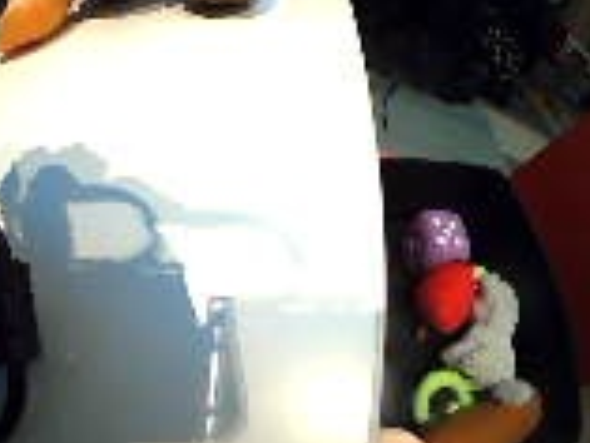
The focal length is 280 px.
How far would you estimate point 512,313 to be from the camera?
30.8 centimetres

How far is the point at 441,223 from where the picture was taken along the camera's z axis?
1.182 ft

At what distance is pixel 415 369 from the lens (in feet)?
1.03

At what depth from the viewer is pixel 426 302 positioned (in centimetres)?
32.0

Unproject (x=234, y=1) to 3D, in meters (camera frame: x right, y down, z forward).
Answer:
(-0.028, -0.118, 0.127)

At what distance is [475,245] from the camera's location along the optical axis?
397 millimetres

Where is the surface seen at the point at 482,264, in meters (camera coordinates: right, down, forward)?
(0.283, 0.059, 0.385)

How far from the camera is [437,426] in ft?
0.79

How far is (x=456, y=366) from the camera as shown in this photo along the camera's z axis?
11.59 inches

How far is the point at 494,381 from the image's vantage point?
0.26m

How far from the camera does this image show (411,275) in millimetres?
377

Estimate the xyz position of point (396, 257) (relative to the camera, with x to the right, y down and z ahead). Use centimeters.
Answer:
(14.3, 4.8, 39.1)
